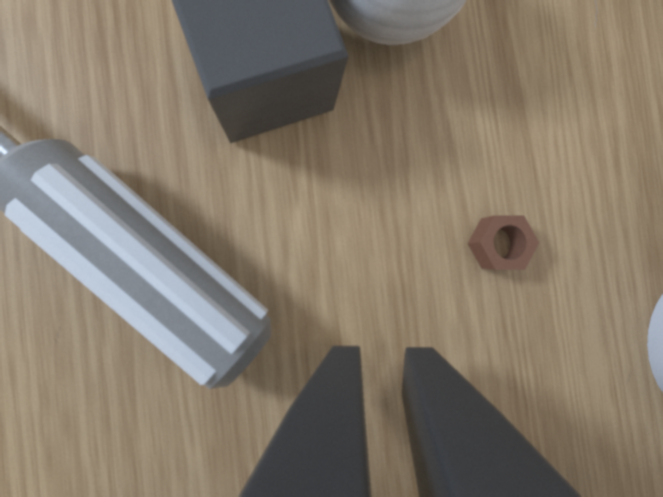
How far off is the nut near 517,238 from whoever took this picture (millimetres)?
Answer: 116 millimetres
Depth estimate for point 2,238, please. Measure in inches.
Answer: 4.1 inches
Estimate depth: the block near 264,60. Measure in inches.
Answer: 3.2 inches
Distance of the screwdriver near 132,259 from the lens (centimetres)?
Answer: 8.5 centimetres
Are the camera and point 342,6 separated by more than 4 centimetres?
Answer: yes
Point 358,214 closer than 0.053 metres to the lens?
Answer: no
